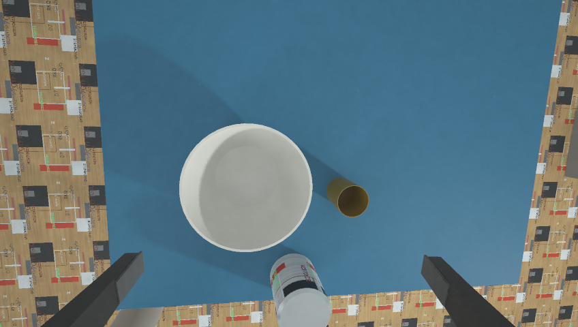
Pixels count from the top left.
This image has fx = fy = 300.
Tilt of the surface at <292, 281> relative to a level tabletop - 90°
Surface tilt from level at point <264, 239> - 83°
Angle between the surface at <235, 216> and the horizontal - 55°
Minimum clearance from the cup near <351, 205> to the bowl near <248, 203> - 1.9 inches
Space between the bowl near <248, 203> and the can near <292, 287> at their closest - 2.4 inches
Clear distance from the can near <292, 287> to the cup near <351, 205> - 3.9 inches
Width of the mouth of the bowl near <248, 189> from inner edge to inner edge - 6.3 inches
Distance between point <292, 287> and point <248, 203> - 5.5 inches
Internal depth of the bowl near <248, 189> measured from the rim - 3.2 inches
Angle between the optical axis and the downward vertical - 12°
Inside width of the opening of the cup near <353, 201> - 1.8 inches
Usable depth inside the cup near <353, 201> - 2.3 inches
